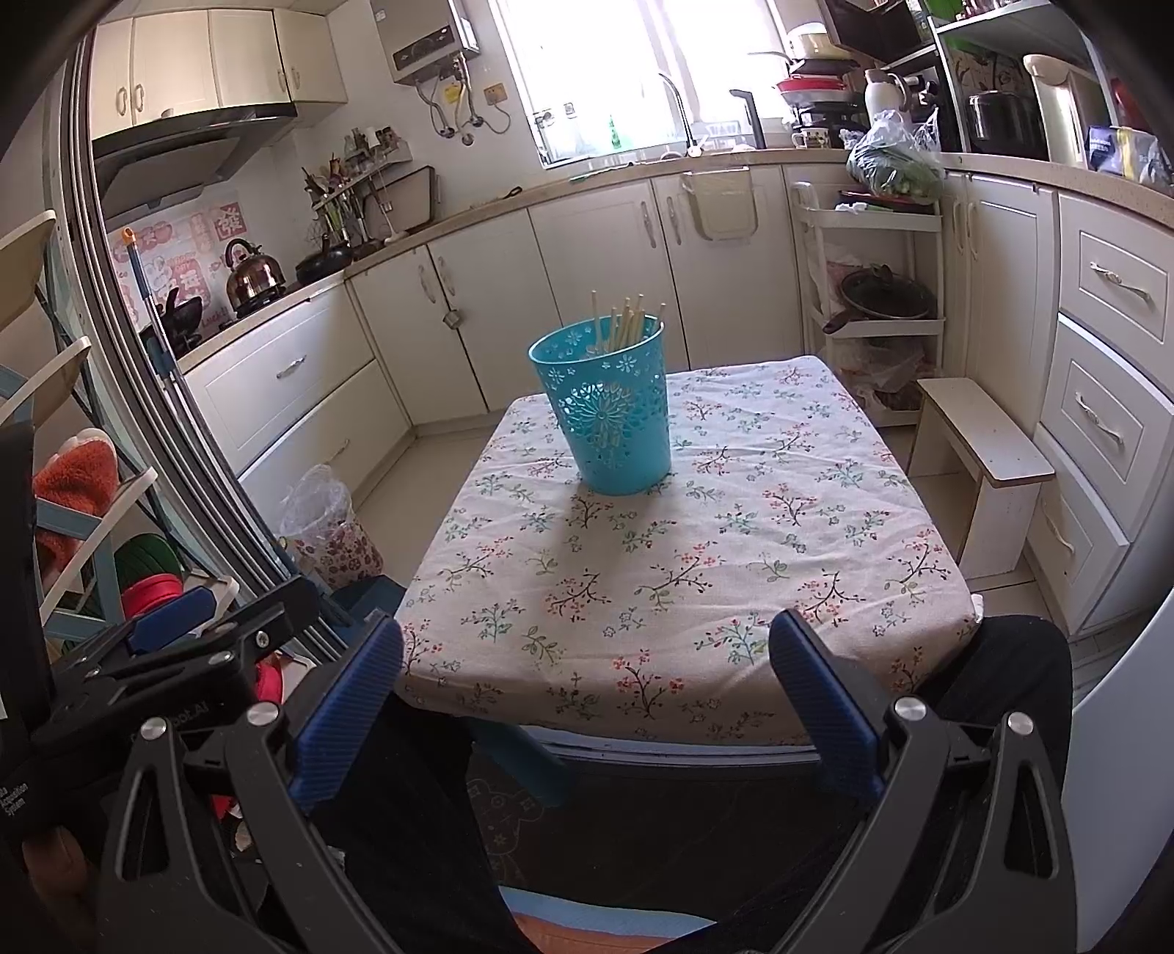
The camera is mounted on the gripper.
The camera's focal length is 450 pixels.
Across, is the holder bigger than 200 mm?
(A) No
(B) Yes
A
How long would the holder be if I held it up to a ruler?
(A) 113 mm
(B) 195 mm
B
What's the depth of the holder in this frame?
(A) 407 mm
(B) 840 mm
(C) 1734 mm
A
